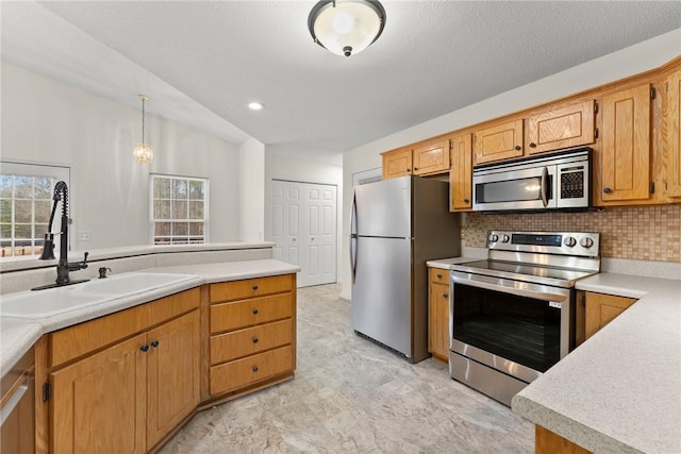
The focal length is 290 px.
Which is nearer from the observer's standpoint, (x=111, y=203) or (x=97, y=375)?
(x=97, y=375)

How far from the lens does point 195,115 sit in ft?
14.1

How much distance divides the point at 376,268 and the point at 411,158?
1239mm

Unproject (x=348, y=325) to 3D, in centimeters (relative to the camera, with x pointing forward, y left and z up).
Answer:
(360, -10, -121)

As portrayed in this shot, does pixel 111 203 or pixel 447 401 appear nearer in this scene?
pixel 447 401

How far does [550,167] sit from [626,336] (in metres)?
1.51

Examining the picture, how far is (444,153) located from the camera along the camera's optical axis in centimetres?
283

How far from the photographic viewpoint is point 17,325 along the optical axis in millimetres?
1010

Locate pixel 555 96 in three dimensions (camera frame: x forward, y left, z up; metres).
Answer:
(2.29, -1.68, 1.02)

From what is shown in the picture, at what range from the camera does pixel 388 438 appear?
1.72m

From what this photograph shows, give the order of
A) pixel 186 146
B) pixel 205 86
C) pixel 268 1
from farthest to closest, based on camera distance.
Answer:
pixel 186 146 > pixel 205 86 > pixel 268 1

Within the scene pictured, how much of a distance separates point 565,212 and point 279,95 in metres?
2.58

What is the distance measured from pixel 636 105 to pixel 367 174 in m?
2.96

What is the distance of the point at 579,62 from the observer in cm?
212

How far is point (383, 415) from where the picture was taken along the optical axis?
1933 millimetres

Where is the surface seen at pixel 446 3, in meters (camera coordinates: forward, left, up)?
(1.58, -0.57, 1.20)

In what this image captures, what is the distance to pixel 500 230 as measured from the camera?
2639 mm

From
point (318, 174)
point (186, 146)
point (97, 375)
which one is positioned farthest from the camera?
point (318, 174)

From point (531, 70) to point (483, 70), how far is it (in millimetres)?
360

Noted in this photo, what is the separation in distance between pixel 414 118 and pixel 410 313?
2.08m

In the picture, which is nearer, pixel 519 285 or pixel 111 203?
pixel 519 285

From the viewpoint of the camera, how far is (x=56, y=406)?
1071 mm

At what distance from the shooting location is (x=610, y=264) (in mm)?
2053
